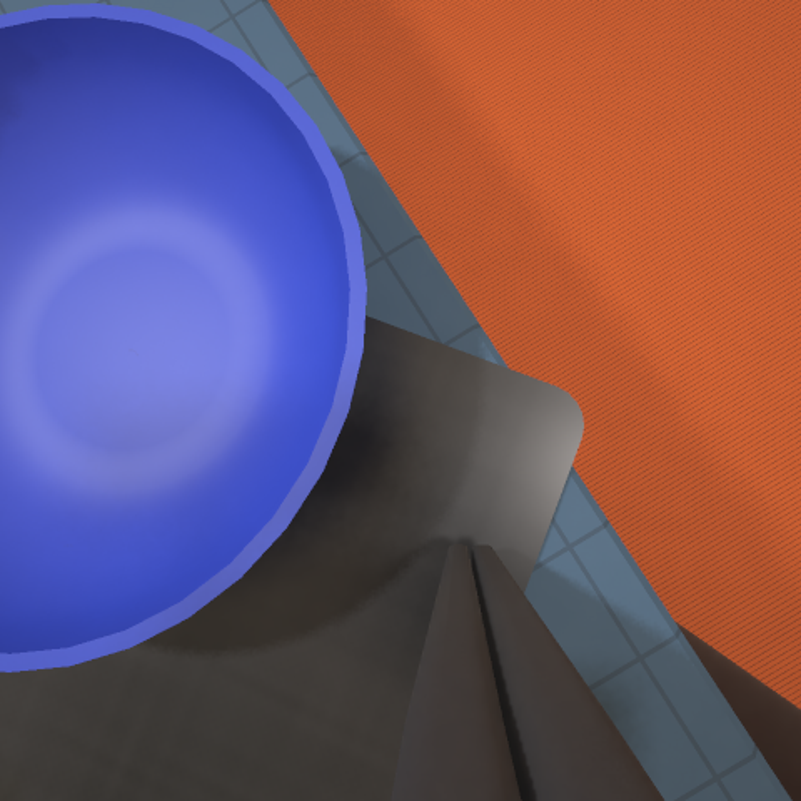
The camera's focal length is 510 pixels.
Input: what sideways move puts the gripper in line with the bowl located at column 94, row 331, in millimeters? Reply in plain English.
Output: The horizontal offset in the image from the tool tip to the bowl located at column 94, row 331 is 92 mm left.
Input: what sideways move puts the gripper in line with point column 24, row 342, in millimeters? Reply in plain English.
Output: The horizontal offset in the image from the tool tip to point column 24, row 342 is 110 mm left.
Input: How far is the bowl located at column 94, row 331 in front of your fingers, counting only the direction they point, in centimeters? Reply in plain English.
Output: The forward distance from the fingertips along the approach axis to the bowl located at column 94, row 331 is 2.8 cm.
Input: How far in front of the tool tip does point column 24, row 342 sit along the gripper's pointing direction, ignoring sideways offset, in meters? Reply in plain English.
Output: The fingertips would come level with point column 24, row 342 after a forward move of 0.028 m.
